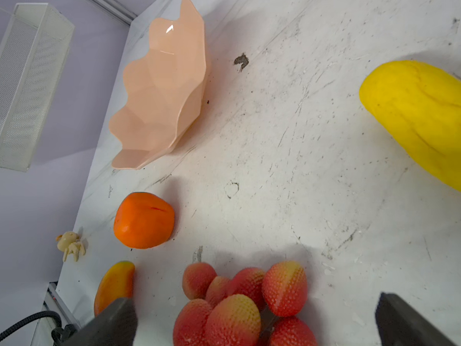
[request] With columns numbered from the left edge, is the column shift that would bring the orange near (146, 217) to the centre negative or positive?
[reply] positive
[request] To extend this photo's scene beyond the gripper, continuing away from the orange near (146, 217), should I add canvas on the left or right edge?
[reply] right
